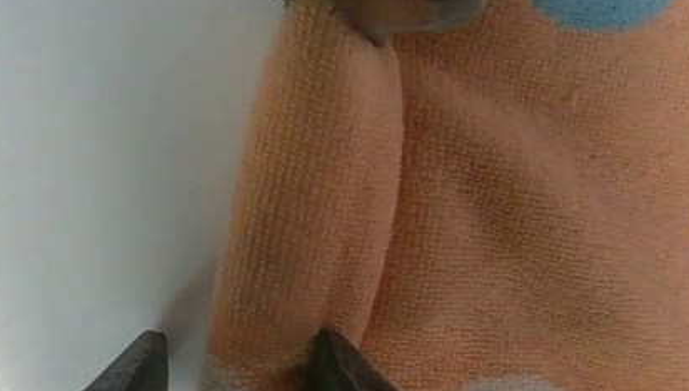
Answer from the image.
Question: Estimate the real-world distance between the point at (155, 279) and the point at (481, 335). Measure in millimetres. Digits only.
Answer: 71

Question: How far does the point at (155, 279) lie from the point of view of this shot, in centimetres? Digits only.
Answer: 14.6

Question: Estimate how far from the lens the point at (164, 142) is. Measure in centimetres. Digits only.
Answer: 14.3

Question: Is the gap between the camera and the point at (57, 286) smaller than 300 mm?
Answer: yes

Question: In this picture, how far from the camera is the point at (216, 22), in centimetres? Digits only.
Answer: 14.3

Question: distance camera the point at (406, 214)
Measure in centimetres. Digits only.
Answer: 15.3

